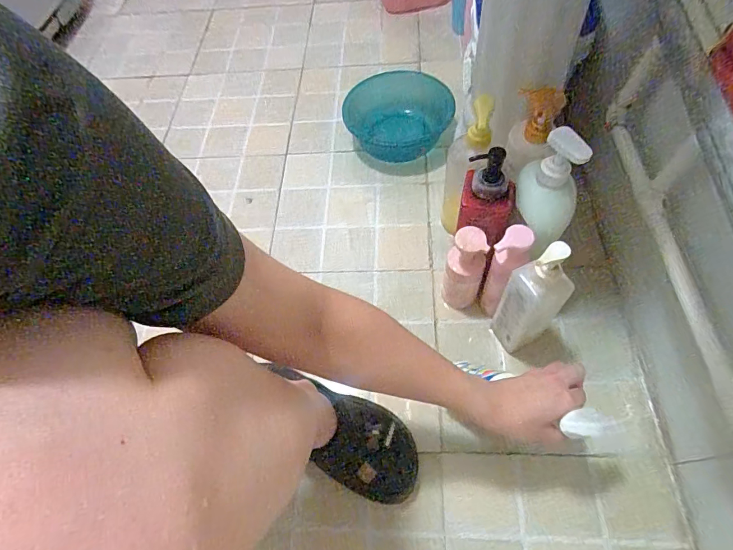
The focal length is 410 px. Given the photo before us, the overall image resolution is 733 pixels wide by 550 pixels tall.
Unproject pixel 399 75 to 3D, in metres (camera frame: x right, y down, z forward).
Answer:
(0.071, -0.427, 0.884)

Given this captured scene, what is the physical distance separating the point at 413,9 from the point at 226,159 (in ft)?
2.33

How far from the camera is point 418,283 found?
725mm

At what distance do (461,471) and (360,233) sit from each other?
0.44m

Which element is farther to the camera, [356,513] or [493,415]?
[356,513]

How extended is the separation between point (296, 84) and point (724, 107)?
868 mm

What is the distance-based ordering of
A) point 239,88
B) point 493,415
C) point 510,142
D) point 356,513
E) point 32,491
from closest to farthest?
point 32,491
point 493,415
point 356,513
point 510,142
point 239,88

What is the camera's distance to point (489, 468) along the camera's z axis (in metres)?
0.57

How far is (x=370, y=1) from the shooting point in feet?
3.85

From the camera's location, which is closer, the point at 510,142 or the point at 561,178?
the point at 561,178

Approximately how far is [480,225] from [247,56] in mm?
875

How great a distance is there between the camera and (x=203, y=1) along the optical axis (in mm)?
1156

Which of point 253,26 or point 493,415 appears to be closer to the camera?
point 493,415

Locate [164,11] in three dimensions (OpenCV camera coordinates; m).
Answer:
(-0.561, -0.731, 1.146)

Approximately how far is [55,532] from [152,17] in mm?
1363

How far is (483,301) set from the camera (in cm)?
69.2

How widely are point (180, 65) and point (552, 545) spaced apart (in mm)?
1226

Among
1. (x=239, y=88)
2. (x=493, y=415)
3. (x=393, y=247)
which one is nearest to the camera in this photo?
(x=493, y=415)

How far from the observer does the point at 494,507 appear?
21.80 inches

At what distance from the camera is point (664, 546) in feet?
1.67

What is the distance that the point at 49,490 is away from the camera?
0.367ft

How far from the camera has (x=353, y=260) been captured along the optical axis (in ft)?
2.51

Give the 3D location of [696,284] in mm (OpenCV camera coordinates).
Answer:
(390, 11, 487)
